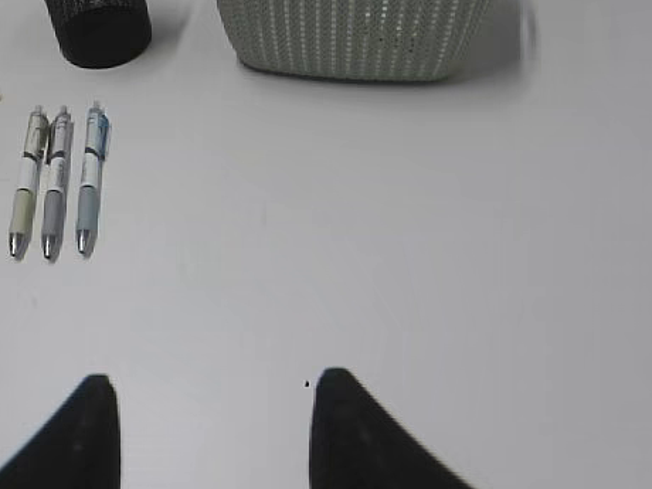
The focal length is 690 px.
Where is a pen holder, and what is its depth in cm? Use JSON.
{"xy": [95, 17], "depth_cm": 52.4}
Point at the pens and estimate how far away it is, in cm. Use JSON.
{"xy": [58, 182], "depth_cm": 46.6}
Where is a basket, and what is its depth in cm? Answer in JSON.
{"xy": [356, 33], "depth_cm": 46.8}
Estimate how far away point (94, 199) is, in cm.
45.2
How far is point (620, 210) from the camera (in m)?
0.413
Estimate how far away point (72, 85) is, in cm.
53.8
